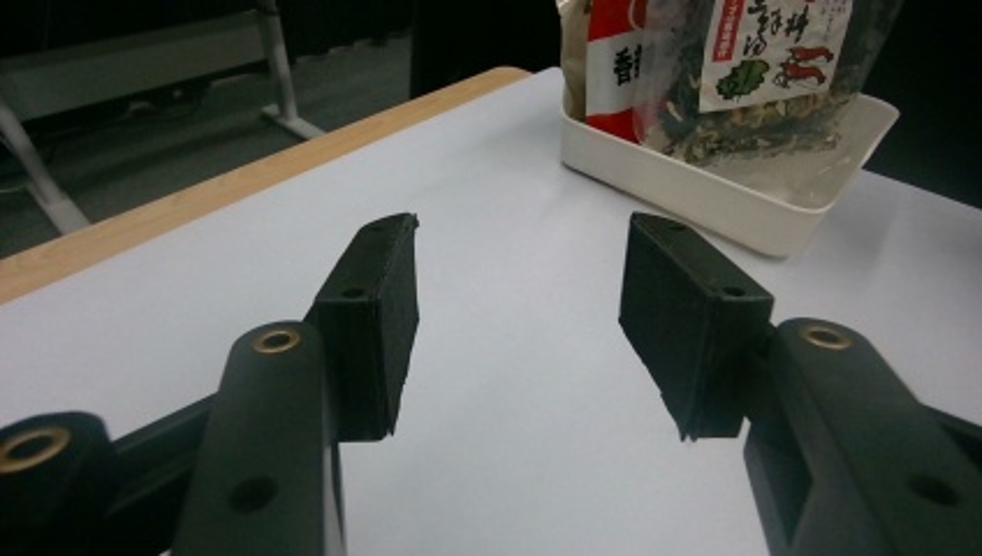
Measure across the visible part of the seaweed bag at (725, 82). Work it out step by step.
Physical size ≈ 16.3 cm
Edges: (642, 82), (862, 82)
Size in pixels = 862 - 642 = 220 px
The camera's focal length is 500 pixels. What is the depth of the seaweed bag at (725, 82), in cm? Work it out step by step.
Depth = focal length × physical size / size in pixels = 500 × 16.3 / 220 = 37.0 cm
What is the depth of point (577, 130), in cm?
42.5
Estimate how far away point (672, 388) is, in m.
0.090
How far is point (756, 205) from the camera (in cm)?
35.9
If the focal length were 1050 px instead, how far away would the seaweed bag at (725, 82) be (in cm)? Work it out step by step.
Depth = focal length × physical size / size in pixels = 1050 × 16.3 / 220 = 77.8 cm
